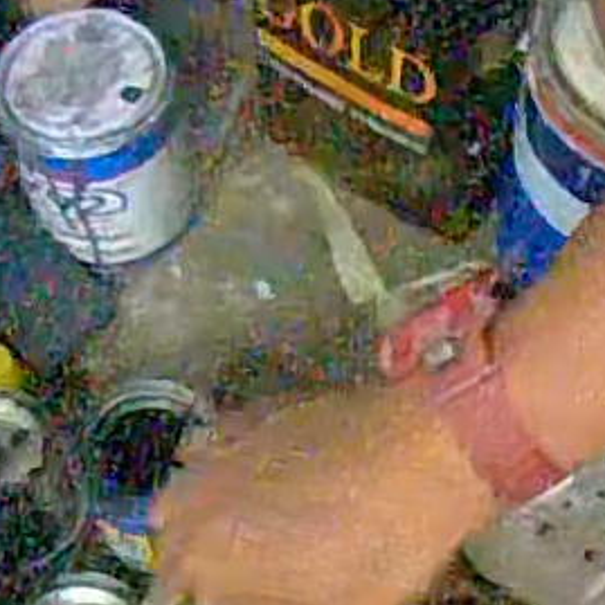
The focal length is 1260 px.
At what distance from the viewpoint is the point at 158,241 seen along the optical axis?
0.787 metres

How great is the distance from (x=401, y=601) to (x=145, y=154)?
29.3cm

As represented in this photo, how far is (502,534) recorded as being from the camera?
67.8cm

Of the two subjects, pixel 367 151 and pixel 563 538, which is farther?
pixel 367 151

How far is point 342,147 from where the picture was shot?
0.780 meters

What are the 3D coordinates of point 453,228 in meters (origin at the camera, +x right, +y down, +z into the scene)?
(0.094, -0.046, 0.791)

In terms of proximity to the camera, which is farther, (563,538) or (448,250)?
(448,250)

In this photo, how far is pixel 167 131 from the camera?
731mm

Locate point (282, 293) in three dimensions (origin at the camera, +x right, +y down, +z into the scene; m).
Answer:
(-0.013, -0.006, 0.817)

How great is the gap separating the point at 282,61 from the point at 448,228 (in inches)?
5.75

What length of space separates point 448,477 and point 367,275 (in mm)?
173

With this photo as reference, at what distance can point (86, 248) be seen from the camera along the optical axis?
0.773m

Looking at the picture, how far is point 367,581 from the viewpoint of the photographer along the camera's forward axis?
2.221ft

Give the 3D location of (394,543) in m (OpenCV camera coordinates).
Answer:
(0.050, 0.130, 0.681)

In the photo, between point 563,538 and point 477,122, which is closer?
point 563,538

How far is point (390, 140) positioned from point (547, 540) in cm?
26.0

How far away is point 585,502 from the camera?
67.2 centimetres

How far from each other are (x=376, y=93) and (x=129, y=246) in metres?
0.178

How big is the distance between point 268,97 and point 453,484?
0.257 meters

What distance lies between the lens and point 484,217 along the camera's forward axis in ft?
2.576

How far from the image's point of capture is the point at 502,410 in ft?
2.281
